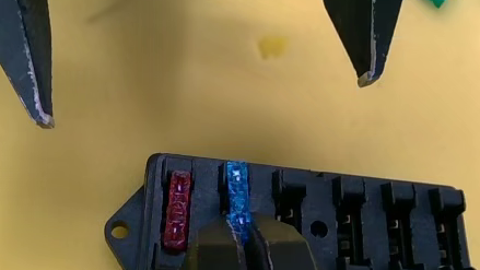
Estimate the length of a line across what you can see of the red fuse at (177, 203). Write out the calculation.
Real size ≈ 2.1 cm
Edges: (173, 250), (181, 171)
Size in the image = √((181 − 173)² + (250 − 171)²) = 79 px
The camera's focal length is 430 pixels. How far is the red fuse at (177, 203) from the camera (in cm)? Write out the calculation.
Depth = focal length × real size / size in the image = 430 × 2.1 / 79 = 11.4 cm
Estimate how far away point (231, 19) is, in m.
0.16
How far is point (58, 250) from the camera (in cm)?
12.4
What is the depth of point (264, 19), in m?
0.16
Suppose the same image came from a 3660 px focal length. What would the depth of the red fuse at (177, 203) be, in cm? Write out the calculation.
Depth = focal length × real size / size in the image = 3660 × 2.1 / 79 = 97.3 cm
